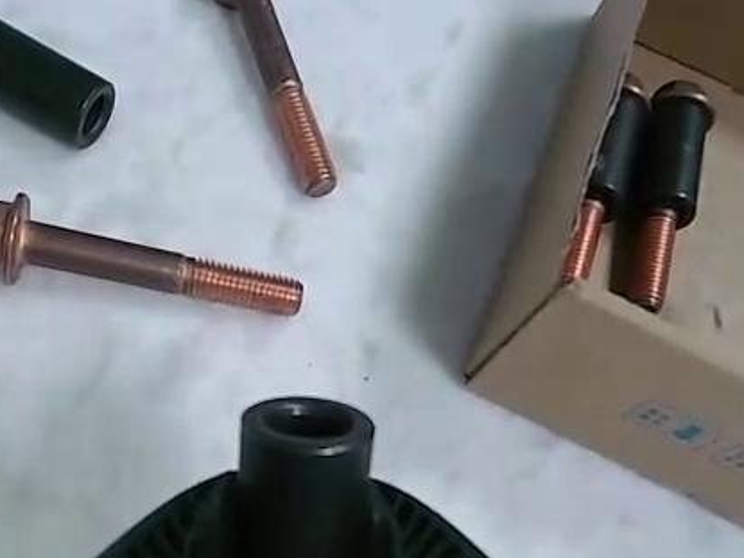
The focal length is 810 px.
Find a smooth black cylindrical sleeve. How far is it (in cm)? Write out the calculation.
Pixel: (27, 78)
Edge pixels: (14, 113), (50, 49)
Size in the image = √((50 − 14)² + (113 − 49)²) = 73 px
Physical size ≈ 1.7 cm
Depth = focal length × physical size ÷ size in the image = 810 × 1.7 ÷ 73 = 18.9 cm
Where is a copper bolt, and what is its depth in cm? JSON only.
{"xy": [11, 239], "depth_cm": 17.0}
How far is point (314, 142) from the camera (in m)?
0.205
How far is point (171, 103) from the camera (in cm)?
21.1
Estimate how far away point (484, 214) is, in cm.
21.8
